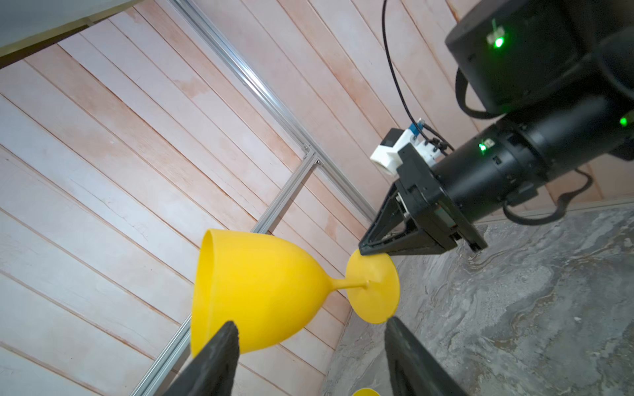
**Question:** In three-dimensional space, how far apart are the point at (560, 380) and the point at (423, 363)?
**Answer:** about 44.0 cm

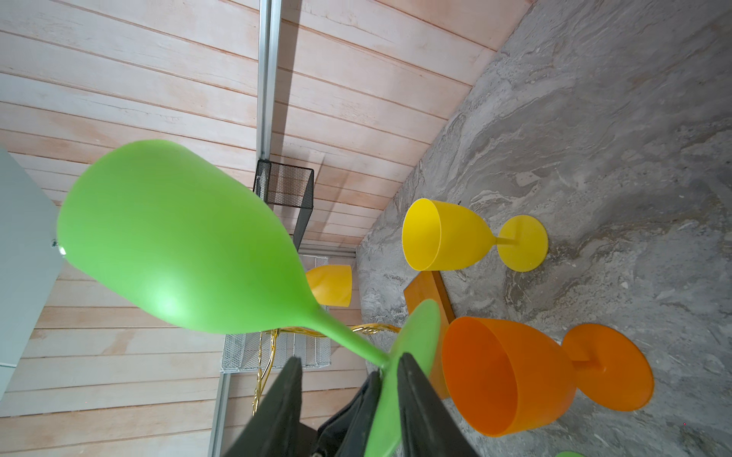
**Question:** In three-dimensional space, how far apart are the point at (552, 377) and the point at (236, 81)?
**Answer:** about 60.9 cm

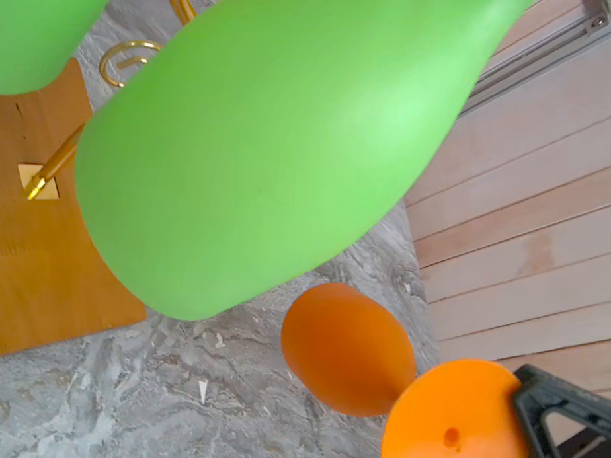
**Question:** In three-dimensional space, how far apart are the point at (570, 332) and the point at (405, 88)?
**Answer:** about 79.1 cm

